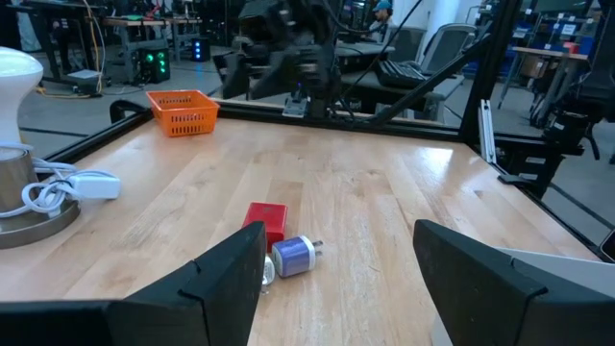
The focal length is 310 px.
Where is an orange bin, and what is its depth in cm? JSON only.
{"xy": [183, 110], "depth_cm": 58.4}
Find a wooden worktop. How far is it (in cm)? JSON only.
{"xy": [385, 192], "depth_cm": 48.3}
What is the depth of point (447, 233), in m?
0.091
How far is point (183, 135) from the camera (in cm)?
60.7
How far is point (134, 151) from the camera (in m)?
0.523
